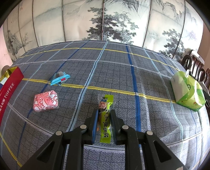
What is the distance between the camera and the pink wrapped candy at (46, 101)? 110 mm
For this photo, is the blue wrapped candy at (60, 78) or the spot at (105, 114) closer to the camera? the spot at (105, 114)
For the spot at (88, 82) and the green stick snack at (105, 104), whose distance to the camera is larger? the spot at (88, 82)
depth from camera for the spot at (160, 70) 235 mm
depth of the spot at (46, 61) 244 mm
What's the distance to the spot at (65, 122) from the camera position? 114 mm
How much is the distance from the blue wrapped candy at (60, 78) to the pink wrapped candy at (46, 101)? 56 mm
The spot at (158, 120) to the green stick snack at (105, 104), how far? 106 mm
